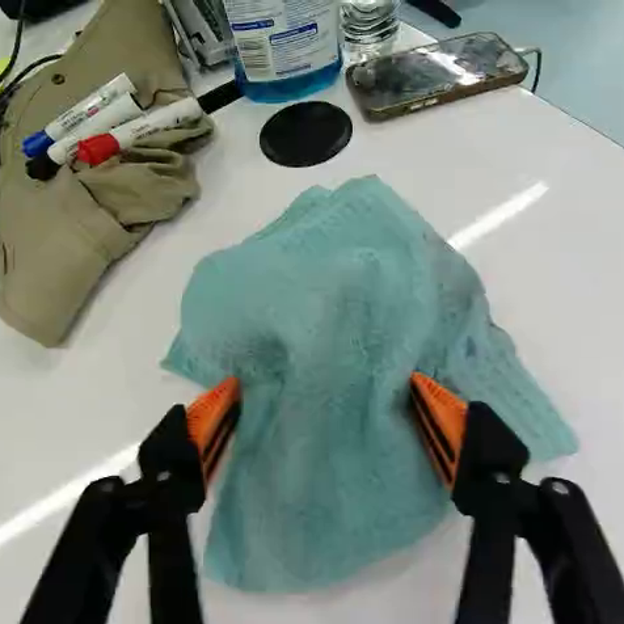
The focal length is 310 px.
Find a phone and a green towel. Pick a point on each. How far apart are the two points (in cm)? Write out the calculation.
Phone: pixel (439, 74), depth ≈ 29.7 cm
Green towel: pixel (341, 308), depth ≈ 17.2 cm
Gap in the image plane ≈ 25.4 cm
Depth gap = 29.7 - 17.2 = 12.5 cm
Straight-line distance = √(gap in the image plane² + depth gap²) = √(25.4² + 12.5²) = 28.3 cm
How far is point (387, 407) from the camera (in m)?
0.16
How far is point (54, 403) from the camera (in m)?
0.22
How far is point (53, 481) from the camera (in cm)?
20.0
